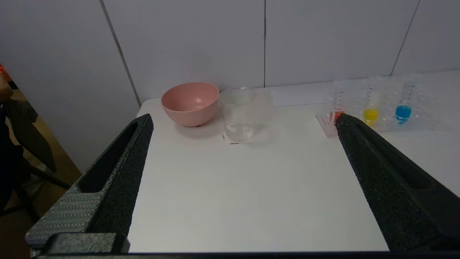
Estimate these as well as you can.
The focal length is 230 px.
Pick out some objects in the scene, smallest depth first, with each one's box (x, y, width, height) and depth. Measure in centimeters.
- clear graduated tube: [394, 74, 26, 50], 50.2 cm
- clear test tube rack: [316, 76, 124, 62], 56.9 cm
- clear graduated tube: [330, 81, 15, 44], 57.3 cm
- pink bowl: [161, 82, 58, 45], 64.2 cm
- clear graduated tube: [363, 76, 24, 51], 64.7 cm
- white paper sheet: [268, 82, 65, 25], 65.2 cm
- clear glass beaker: [219, 87, 37, 55], 66.0 cm
- dark chair: [0, 99, 70, 124], 91.8 cm

